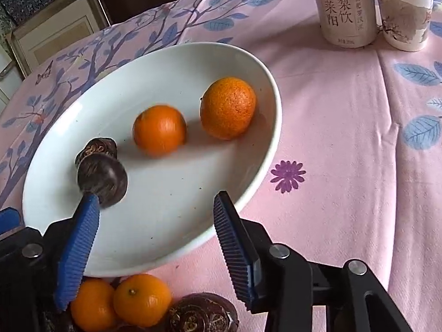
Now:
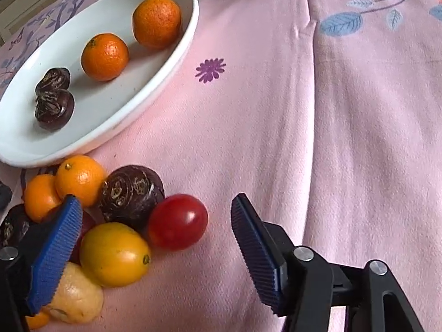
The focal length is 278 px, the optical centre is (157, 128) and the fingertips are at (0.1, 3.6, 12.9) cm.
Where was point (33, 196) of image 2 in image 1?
[82, 307]
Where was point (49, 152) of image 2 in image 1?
[99, 245]
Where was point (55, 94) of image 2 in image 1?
[102, 172]
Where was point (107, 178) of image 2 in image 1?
[177, 305]
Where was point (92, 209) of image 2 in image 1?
[155, 330]
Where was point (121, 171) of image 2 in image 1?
[195, 303]
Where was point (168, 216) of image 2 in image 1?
out of view
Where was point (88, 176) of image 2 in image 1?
[155, 300]
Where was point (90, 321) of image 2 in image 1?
out of view
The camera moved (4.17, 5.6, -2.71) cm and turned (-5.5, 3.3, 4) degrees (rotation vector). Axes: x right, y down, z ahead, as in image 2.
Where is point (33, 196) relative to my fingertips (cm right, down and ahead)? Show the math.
Match in image 1: (82, 307)
Lens distortion: too large to triangulate
Estimated depth ≈ 18.2 cm
Right of the camera ≈ -9.0 cm
Down from the camera ≈ 4.9 cm
From the fingertips = (right, down, depth) − fingertips = (-9.0, 4.9, 18.2) − (0.1, 3.6, 12.9) = (-9.1, 1.3, 5.3) cm
Between the fingers? no
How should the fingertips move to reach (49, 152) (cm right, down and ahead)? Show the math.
Match in image 1: (99, 245)
Lens distortion: too large to triangulate
Estimated depth ≈ 23.5 cm
Right of the camera ≈ -9.7 cm
Down from the camera ≈ 2.1 cm
From the fingertips = (right, down, depth) − fingertips = (-9.7, 2.1, 23.5) − (0.1, 3.6, 12.9) = (-9.8, -1.5, 10.6) cm
Between the fingers? no
